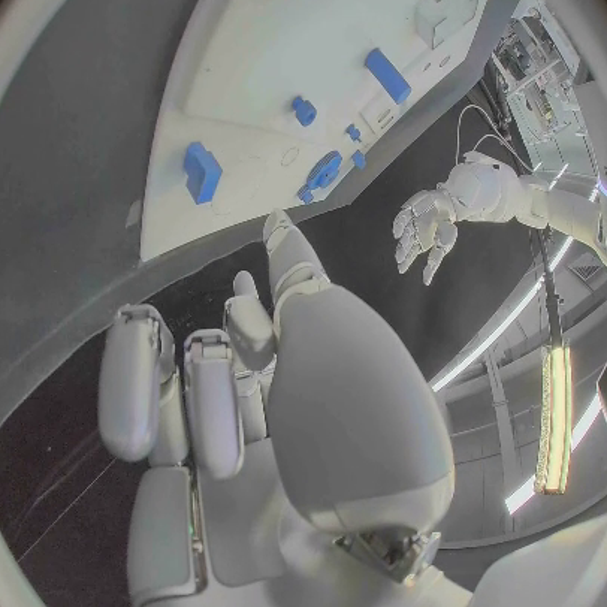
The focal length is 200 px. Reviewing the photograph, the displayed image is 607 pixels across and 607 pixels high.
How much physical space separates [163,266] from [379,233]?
1133 mm

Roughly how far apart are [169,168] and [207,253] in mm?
149

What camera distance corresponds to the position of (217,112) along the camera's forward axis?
0.08 meters

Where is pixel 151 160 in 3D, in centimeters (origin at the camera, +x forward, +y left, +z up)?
(8.4, 8.5, 6.6)

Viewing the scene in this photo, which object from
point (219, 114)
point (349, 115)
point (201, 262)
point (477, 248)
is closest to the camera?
point (219, 114)

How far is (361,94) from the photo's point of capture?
167 millimetres

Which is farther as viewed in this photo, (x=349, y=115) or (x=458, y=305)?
(x=458, y=305)

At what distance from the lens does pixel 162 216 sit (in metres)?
0.12

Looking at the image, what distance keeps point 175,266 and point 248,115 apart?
0.16m

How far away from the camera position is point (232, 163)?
139 mm

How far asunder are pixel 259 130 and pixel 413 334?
1.31 m

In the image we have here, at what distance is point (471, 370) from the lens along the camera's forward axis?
7.779ft

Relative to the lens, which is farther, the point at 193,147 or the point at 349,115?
the point at 349,115

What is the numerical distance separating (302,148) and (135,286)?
0.680ft

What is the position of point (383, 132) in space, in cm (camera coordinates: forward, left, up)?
(30.6, -14.7, 25.5)

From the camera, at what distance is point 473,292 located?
1018 mm

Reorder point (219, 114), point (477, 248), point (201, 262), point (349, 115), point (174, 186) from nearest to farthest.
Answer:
point (219, 114) < point (174, 186) < point (349, 115) < point (201, 262) < point (477, 248)

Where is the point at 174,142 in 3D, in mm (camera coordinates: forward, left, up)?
(85, 71, 73)

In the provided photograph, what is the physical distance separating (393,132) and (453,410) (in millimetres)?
3172

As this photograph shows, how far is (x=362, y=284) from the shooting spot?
1.20 metres

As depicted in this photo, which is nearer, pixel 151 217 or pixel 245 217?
pixel 151 217

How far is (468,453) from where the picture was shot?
1744 millimetres

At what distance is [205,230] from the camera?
189 millimetres
